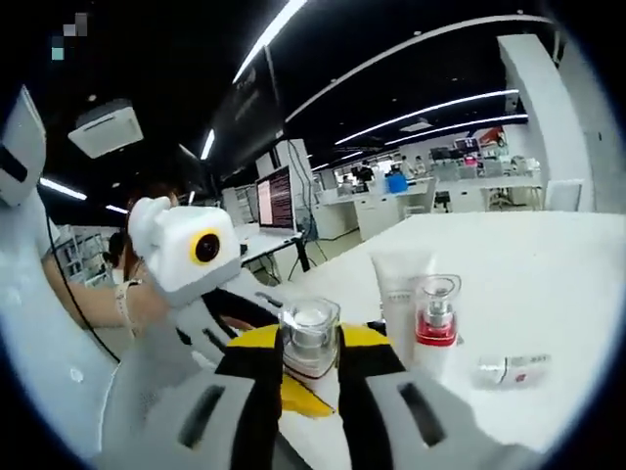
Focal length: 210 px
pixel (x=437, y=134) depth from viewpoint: 4.499 m
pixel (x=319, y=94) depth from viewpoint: 3.034 m
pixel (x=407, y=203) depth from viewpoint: 2.663 m
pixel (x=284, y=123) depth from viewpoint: 0.482 m
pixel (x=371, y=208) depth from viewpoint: 2.945 m
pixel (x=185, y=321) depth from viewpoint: 0.120 m
